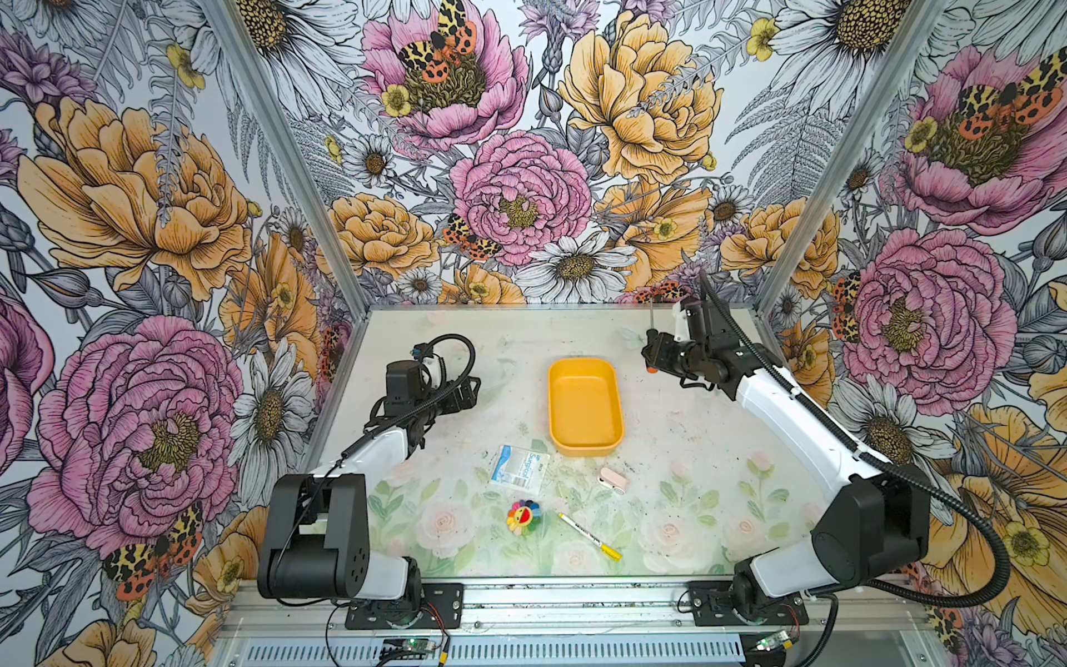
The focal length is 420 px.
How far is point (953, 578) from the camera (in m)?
0.703
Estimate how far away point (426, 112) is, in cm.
87.1
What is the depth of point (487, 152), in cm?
93.7
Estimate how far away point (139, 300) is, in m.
0.585
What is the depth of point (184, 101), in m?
0.660
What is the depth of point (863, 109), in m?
0.846
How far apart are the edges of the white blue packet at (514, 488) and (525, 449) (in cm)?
8.7
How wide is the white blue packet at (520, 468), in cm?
10.9
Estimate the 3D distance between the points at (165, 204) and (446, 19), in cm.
55.4
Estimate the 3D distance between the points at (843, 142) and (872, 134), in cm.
5.0
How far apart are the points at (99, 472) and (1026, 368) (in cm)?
125.4
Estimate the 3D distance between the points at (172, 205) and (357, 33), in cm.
43.9
